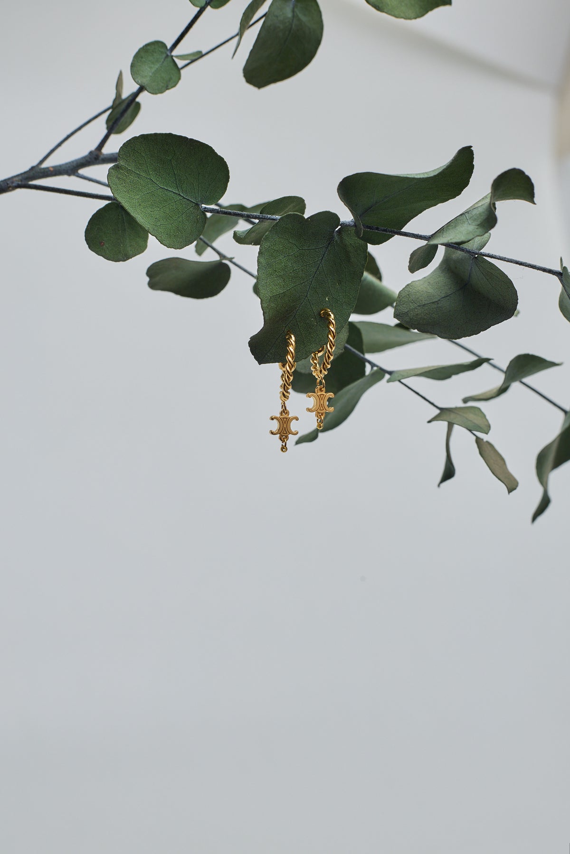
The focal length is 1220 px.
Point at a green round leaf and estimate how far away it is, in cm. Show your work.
Location: (306, 283)
Endpoints: (273, 361), (331, 214)
Size in pixels = sqrt((331 - 273)^2 + (361 - 214)^2) = 158 px
Real size: about 4.5 cm
Depth = focal length * real size / size in pixels = 1220 * 4.5 / 158 = 34.7 cm
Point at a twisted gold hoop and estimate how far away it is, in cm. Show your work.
Location: (285, 395)
Endpoints: (282, 451), (289, 331)
Size in pixels = sqrt((289 - 282)^2 + (451 - 331)^2) = 120 px
Real size: about 3.7 cm
Depth = focal length * real size / size in pixels = 1220 * 3.7 / 120 = 37.6 cm
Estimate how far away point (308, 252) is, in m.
0.341
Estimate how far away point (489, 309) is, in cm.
35.5
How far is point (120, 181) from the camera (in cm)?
34.2
